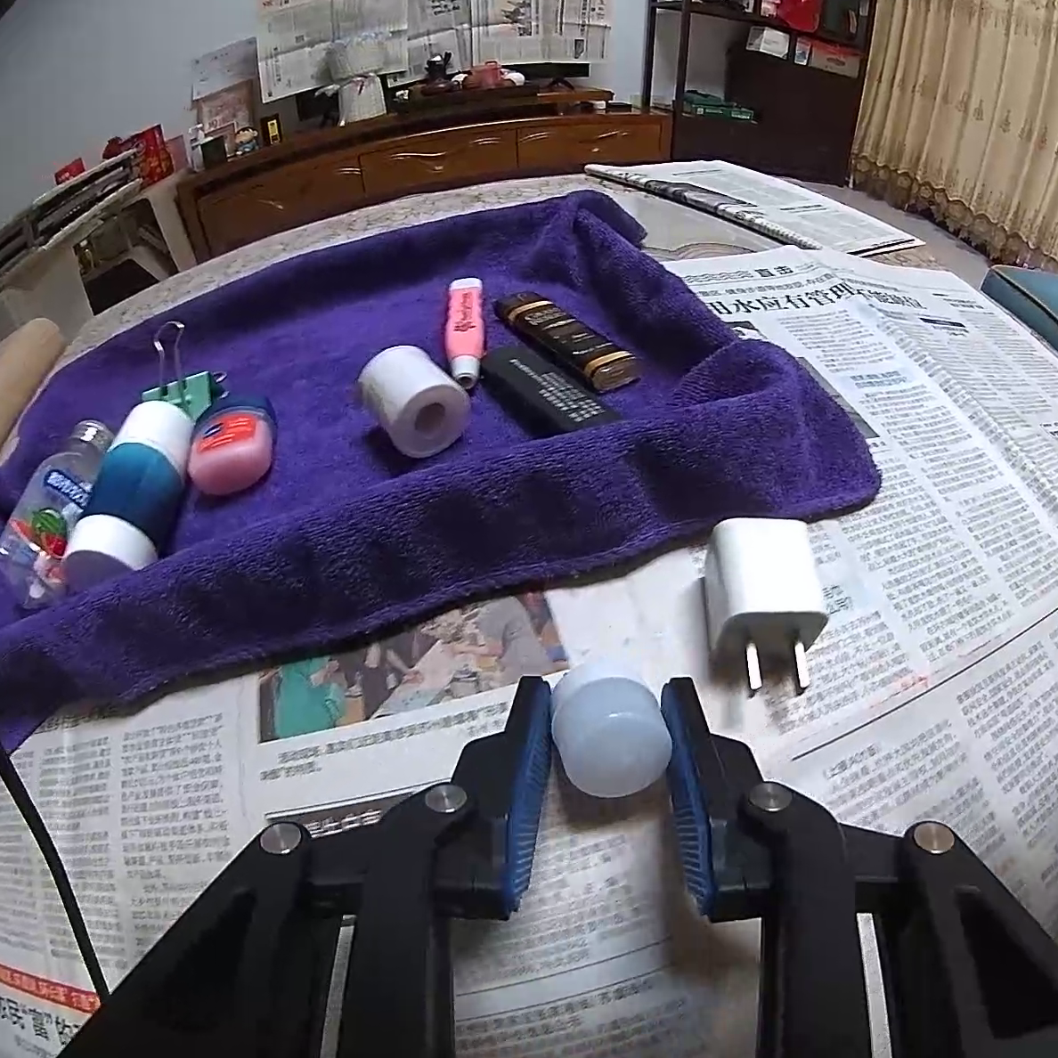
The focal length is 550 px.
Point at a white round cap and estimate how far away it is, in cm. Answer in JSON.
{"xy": [610, 735], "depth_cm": 10.1}
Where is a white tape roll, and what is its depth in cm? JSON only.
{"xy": [422, 409], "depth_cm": 16.2}
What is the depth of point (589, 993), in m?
0.09
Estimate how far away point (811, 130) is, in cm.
181.4
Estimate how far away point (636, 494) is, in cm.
14.5
